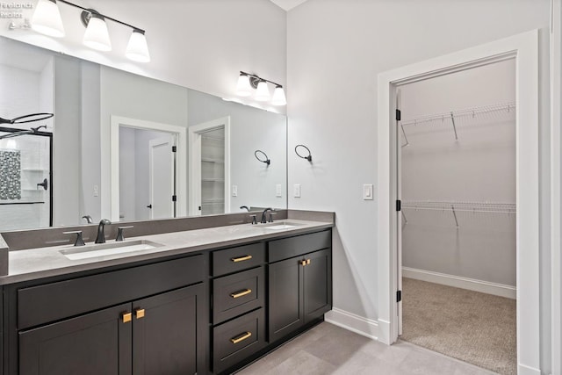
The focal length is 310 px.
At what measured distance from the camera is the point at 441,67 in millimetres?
2055

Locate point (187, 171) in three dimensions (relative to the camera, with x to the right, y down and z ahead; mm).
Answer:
(-701, -118, 2297)

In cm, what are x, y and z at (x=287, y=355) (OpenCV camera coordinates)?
(5, 116, 212)

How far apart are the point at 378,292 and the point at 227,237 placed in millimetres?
1285

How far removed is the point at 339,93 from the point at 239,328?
196 centimetres

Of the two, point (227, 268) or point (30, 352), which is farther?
point (227, 268)

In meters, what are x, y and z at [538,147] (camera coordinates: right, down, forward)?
(1.43, -0.22, 1.70)

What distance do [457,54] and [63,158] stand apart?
2.48 m

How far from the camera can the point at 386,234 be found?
229cm

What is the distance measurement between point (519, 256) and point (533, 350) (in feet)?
1.71

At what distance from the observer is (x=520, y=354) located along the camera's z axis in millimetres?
1767

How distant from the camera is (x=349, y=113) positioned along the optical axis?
2539 millimetres

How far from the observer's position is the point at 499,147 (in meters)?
3.24

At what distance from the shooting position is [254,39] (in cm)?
276

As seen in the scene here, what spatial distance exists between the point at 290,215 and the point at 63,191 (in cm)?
182

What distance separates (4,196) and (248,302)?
1412 millimetres

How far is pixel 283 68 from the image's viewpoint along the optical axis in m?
3.00

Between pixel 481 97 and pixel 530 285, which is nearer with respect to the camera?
pixel 530 285

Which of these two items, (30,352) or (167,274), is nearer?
(30,352)

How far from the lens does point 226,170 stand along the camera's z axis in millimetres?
2619

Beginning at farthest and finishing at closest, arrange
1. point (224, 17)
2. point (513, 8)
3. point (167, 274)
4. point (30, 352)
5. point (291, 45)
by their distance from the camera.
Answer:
point (291, 45), point (224, 17), point (513, 8), point (167, 274), point (30, 352)

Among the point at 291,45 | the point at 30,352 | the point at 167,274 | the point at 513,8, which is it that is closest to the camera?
the point at 30,352

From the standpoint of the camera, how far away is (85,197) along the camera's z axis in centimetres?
179
